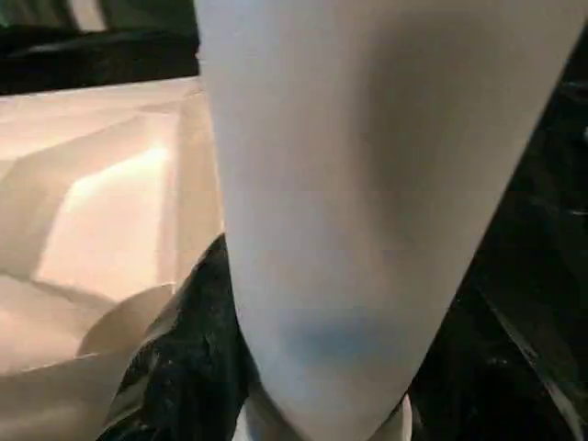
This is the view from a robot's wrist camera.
depth from camera for the surface at column 547, row 416
[meters] Answer: About 0.055 meters
How far from the camera would you say the surface at column 213, row 273 is? [meters] Answer: About 0.078 meters
Distance of the surface at column 213, row 273 relative to the surface at column 547, row 416? [meters] Answer: About 0.063 meters
